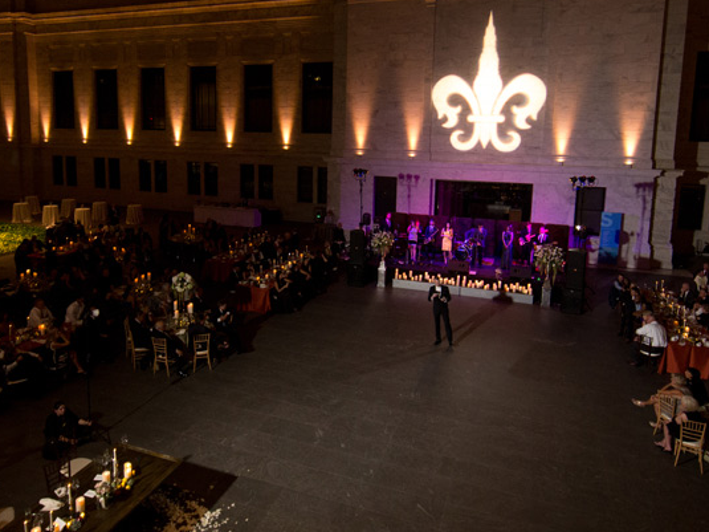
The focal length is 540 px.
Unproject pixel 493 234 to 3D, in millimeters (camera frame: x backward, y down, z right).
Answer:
(-19009, -1214, 4827)

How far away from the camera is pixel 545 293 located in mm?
15180

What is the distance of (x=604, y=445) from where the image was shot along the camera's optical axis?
849cm

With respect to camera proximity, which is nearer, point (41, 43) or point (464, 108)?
point (464, 108)

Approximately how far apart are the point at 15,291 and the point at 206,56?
1642 centimetres

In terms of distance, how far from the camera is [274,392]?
9.80 m

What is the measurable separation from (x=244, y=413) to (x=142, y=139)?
22.5 m

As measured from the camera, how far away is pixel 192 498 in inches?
278

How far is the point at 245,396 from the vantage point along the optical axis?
9644 millimetres

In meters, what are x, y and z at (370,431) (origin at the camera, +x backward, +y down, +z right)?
(-8.63, 2.46, 0.22)

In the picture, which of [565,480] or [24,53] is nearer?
[565,480]

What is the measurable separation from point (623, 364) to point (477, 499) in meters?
5.77

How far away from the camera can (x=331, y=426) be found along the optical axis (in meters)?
8.75

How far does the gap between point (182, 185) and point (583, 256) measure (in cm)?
2033

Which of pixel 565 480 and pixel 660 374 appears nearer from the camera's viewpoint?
pixel 565 480

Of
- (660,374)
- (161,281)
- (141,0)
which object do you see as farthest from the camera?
(141,0)

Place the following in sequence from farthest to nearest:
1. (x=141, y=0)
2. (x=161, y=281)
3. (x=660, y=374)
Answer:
(x=141, y=0), (x=161, y=281), (x=660, y=374)

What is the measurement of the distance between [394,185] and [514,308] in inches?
311

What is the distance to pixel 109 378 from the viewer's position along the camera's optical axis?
10.2 m

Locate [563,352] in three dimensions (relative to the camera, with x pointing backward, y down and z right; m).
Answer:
(-11.85, 1.73, 4.39)

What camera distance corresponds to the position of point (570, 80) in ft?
59.6

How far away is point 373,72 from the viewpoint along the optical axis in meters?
20.2

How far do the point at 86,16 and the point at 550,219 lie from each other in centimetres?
2491
